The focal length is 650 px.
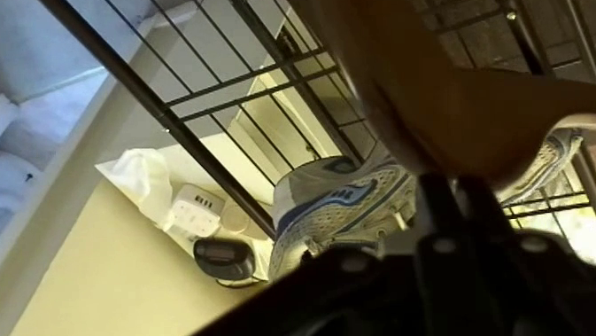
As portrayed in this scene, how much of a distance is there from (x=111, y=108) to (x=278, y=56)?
1151mm

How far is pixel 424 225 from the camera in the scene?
14.7cm

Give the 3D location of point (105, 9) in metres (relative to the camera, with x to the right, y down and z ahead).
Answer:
(-0.589, -0.490, 2.021)

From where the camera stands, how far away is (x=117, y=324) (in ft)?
4.742

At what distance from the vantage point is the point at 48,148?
266.1cm

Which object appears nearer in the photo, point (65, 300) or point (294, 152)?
point (294, 152)

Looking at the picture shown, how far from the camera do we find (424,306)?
4.03 inches

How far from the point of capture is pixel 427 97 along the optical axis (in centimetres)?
18.4

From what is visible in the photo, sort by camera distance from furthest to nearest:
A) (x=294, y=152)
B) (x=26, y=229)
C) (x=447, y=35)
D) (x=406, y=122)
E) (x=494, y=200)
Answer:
(x=26, y=229) > (x=294, y=152) > (x=447, y=35) > (x=406, y=122) > (x=494, y=200)

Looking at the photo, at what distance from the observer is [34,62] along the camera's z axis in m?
2.300

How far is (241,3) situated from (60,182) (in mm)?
1116

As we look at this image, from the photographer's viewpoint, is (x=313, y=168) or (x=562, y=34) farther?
(x=562, y=34)

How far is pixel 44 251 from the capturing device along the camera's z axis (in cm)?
143.6

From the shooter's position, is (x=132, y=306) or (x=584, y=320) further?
(x=132, y=306)

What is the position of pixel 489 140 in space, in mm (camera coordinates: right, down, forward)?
(56, -8, 186)

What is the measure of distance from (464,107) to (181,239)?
1262mm

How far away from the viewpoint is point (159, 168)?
1.293m

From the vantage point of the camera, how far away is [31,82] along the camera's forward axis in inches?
93.95

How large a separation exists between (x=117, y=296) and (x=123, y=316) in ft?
0.151

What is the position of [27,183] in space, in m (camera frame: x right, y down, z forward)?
(-1.092, 0.058, 2.717)

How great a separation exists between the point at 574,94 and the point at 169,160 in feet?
3.687

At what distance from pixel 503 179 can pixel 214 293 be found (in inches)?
59.27

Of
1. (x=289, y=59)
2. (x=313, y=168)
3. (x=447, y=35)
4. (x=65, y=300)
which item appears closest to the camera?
(x=313, y=168)
